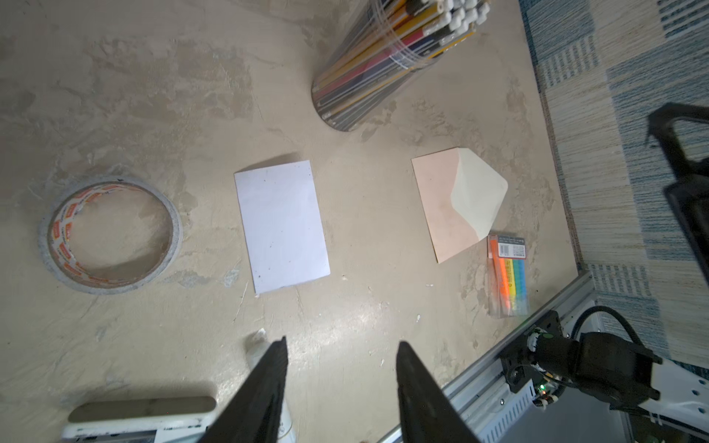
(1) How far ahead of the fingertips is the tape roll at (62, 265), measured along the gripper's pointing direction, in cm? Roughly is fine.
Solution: I'd say 9 centimetres.
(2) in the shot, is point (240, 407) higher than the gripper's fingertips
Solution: No.
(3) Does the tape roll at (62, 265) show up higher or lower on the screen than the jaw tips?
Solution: The tape roll at (62, 265) is higher in the image.
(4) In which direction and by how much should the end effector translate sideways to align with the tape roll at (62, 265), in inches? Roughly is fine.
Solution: Looks like 8 inches to the left.
